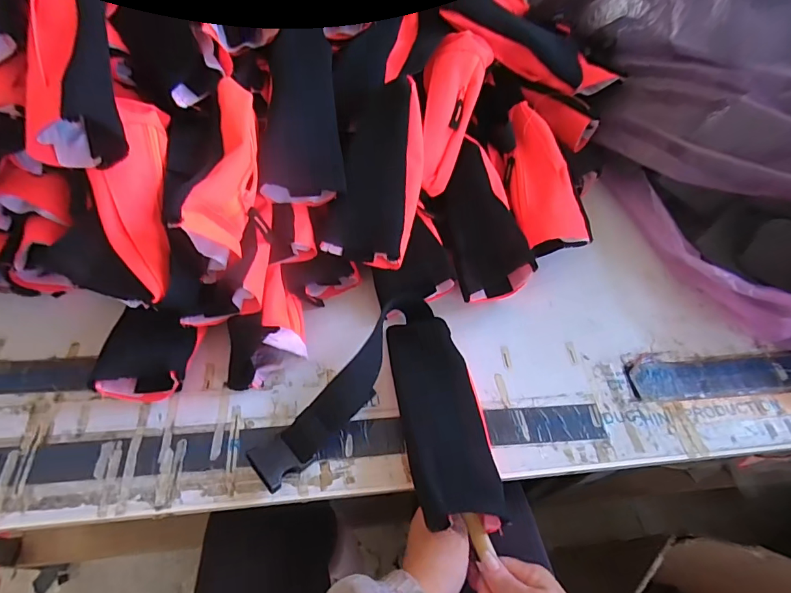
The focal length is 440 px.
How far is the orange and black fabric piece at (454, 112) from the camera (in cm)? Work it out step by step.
Edge pixels: (477, 35), (422, 188)
Actual size ≈ 21.2 cm
Size in the image = √((477 − 422)² + (188 − 35)²) = 163 px
Depth = focal length × actual size ÷ size in the image = 440 × 21.2 ÷ 163 = 57.2 cm
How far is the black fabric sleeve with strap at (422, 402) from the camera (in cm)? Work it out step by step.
Edge pixels: (248, 455), (493, 455)
Actual size ≈ 25.7 cm
Size in the image = 493 − 248 = 245 px
Depth = focal length × actual size ÷ size in the image = 440 × 25.7 ÷ 245 = 46.2 cm
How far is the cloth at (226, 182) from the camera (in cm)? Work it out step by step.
Edge pixels: (246, 90), (205, 257)
Actual size ≈ 18.0 cm
Size in the image = √((246 − 205)² + (257 − 90)²) = 172 px
Depth = focal length × actual size ÷ size in the image = 440 × 18.0 ÷ 172 = 46.0 cm
